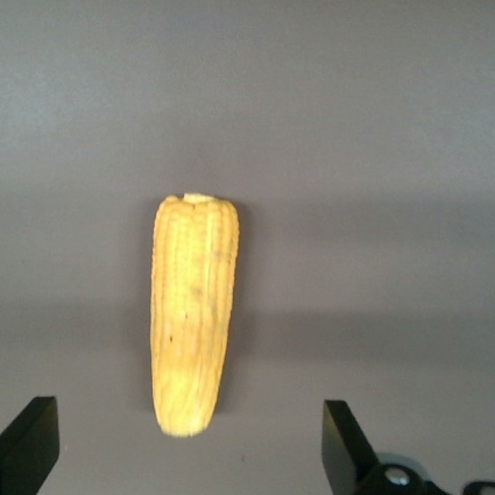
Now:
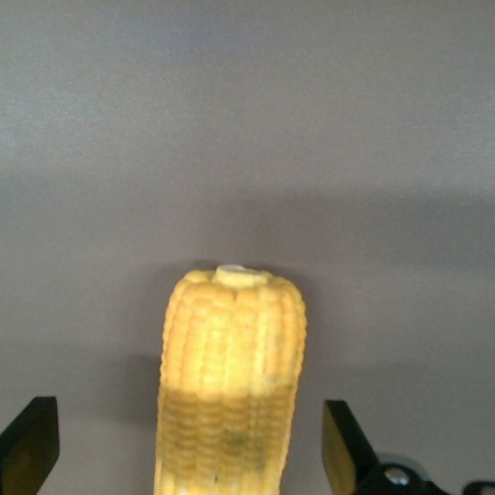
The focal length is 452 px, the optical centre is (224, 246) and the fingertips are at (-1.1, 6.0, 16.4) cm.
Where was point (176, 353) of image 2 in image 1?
[160, 243]
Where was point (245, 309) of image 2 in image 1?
[199, 212]
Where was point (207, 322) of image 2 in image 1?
[178, 221]
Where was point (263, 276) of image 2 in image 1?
[212, 197]
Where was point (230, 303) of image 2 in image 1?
[191, 210]
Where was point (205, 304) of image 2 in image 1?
[176, 211]
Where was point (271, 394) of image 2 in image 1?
[217, 264]
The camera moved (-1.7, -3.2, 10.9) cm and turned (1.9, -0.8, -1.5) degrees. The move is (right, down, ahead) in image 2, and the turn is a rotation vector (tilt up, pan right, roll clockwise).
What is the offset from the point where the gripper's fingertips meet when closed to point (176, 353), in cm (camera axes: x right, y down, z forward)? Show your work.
In image 1: (160, 243)
Lens distortion: small
Corrected for the turn = (160, 243) rotated by (-1.9, 0.8, 1.5) degrees = (166, 256)
Disparity in y = 256 - 353 = -97 px
Pixels from centre = 256 - 246 = 10 px
Depth = (focal length · move down - pixels from centre · move ahead) / disparity = (452 · (-3.2) - 10 · 10.9) / (-97) = (-1446.4 - 109) / (-97) = -1555.4 / (-97) = 16.0 cm
Right of the camera = (x - centre x) · depth / focal length = (176 - 224) · 16.0 / 452 = -1.7 cm
Down from the camera = (y - centre y) · depth / focal length = (353 - 246) · 16.0 / 452 = 3.8 cm
From the fingertips = (right, down, depth) - fingertips = (-1.7, 3.8, 16.0) - (-1.1, 6.0, 16.4) = (-0.6, -2.2, -0.4) cm
Between the fingers? no
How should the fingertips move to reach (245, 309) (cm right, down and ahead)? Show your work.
In image 1: (199, 212)
Lens distortion: small
Corrected for the turn = (199, 212) rotated by (-1.9, 0.8, 1.5) degrees = (206, 226)
Disparity in y = 226 - 309 = -83 px
Pixels from centre = 226 - 246 = -20 px
Depth = (focal length · move down - pixels from centre · move ahead) / disparity = (452 · (-3.2) - (-20) · 10.9) / (-83) = (-1446.4 - (-218)) / (-83) = -1228.4 / (-83) = 14.8 cm
Right of the camera = (x - centre x) · depth / focal length = (245 - 224) · 14.8 / 452 = 0.7 cm
Down from the camera = (y - centre y) · depth / focal length = (309 - 246) · 14.8 / 452 = 2.1 cm
From the fingertips = (right, down, depth) - fingertips = (0.7, 2.1, 14.8) - (-1.1, 6.0, 16.4) = (1.8, -3.9, -1.6) cm
Between the fingers? no
